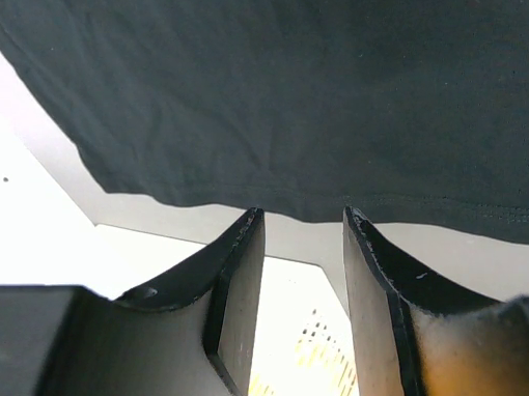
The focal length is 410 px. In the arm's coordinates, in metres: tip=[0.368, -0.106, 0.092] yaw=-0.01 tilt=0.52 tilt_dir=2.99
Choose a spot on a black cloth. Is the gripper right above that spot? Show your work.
Black cloth: pixel (422, 69)
Going straight down, the gripper lands at: (377, 112)
Offset right in the image ≈ 0.016 m
Offset up in the image ≈ 0.027 m
Image right, in the arm's axes = (cos(yaw), sin(yaw)) = (cos(-0.01), sin(-0.01)) = (1.000, -0.010)
Image up, in the arm's axes = (-sin(yaw), cos(yaw)) = (0.010, 1.000)
Move = offset right × image right + offset up × image up = 0.016 × (1.000, -0.010) + 0.027 × (0.010, 1.000) = (0.016, 0.027) m
Target = tip + move = (0.368, -0.106) + (0.016, 0.027) = (0.384, -0.079) m
Distance to move = √(0.016² + 0.027²) = 0.031 m
Lined up (within 0.02 m)? 0.031 ≥ 0.02, so no
